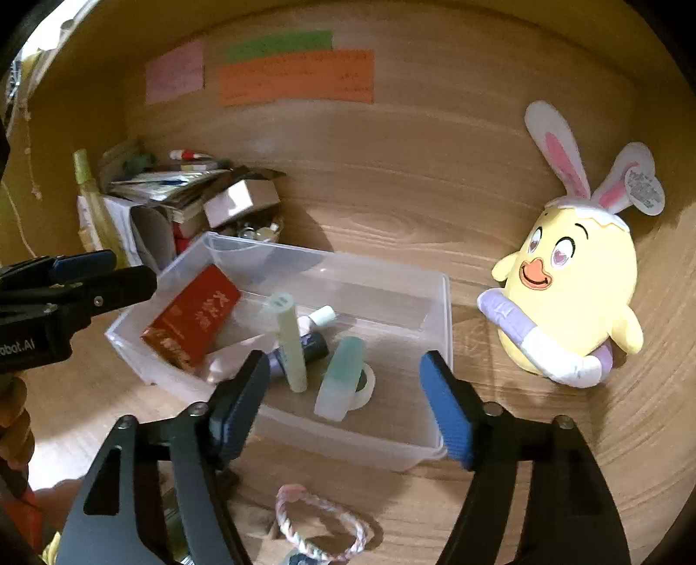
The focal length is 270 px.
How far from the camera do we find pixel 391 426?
197mm

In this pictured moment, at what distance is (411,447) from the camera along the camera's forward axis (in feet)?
0.389

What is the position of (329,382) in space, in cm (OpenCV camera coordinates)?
(-1.0, 6.8, 18.5)

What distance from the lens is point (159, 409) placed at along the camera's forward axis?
187 millimetres

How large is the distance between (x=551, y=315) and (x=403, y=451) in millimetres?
161

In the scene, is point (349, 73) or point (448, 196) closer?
point (349, 73)

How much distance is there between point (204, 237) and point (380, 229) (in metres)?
0.214

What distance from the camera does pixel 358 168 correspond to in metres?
0.296

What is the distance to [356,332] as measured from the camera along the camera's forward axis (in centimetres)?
27.5

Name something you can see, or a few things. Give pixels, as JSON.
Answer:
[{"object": "braided bracelet", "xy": [324, 527]}, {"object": "clear bin", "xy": [442, 347]}]

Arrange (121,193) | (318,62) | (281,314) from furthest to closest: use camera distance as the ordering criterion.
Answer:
(121,193)
(318,62)
(281,314)

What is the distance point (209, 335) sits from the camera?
0.792 ft

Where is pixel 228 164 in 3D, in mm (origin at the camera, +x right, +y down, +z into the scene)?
(-166, -178, 333)

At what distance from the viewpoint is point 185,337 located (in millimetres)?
211

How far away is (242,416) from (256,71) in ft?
1.182

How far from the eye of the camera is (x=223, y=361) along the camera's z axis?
0.727 ft

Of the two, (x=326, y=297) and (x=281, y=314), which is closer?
(x=281, y=314)

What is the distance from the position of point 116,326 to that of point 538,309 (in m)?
0.352
